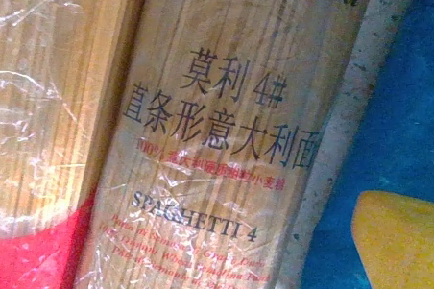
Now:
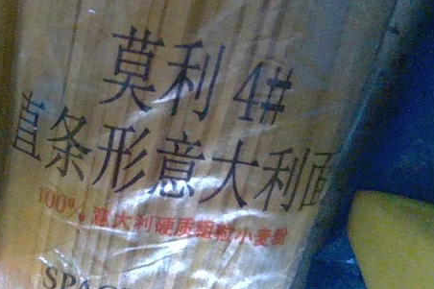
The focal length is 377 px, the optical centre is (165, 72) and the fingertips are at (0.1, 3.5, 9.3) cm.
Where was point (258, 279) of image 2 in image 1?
[266, 213]
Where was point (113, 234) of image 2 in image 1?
[179, 169]
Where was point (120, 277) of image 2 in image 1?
[180, 200]
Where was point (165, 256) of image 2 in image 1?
[208, 188]
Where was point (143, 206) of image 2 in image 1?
[198, 152]
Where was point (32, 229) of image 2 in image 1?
[129, 167]
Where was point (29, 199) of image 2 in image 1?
[130, 147]
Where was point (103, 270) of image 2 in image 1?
[170, 193]
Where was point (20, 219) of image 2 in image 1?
[122, 160]
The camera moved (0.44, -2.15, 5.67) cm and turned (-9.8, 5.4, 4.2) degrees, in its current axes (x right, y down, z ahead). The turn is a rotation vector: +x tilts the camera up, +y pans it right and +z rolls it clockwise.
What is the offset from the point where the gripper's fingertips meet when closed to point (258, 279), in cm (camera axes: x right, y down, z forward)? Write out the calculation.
In image 1: (266, 213)
Lens distortion: small
Corrected for the turn = (266, 213) rotated by (9.8, -5.4, -4.2) degrees = (232, 135)
Shift in y = 135 − 279 = -144 px
Pixels from centre = 135 − 72 = 63 px
Depth = (focal length × move down − pixels from centre × move ahead) / shift = (377 × (-2.15) − 63 × 5.67) / (-144) = (-810.55 − 357.21) / (-144) = -1167.76 / (-144) = 8.1 cm
Right of the camera = (x − centre x) × depth / focal length = (258 − 165) × 8.1 / 377 = 2.0 cm
Down from the camera = (y − centre y) × depth / focal length = (279 − 72) × 8.1 / 377 = 4.4 cm
From the fingertips = (right, down, depth) − fingertips = (2.0, 4.4, 8.1) − (0.1, 3.5, 9.3) = (1.9, 0.9, -1.2) cm
Between the fingers? yes
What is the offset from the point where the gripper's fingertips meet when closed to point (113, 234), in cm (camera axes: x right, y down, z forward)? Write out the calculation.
In image 1: (179, 169)
Lens distortion: small
Corrected for the turn = (179, 169) rotated by (9.8, -5.4, -4.2) degrees = (148, 103)
Shift in y = 103 − 234 = -131 px
Pixels from centre = 103 − 72 = 31 px
Depth = (focal length × move down − pixels from centre × move ahead) / shift = (377 × (-2.15) − 31 × 5.67) / (-131) = (-810.55 − 175.77) / (-131) = -986.32 / (-131) = 7.5 cm
Right of the camera = (x − centre x) × depth / focal length = (113 − 165) × 7.5 / 377 = -1.0 cm
Down from the camera = (y − centre y) × depth / focal length = (234 − 72) × 7.5 / 377 = 3.2 cm
From the fingertips = (right, down, depth) − fingertips = (-1.0, 3.2, 7.5) − (0.1, 3.5, 9.3) = (-1.1, -0.3, -1.8) cm
Between the fingers? yes
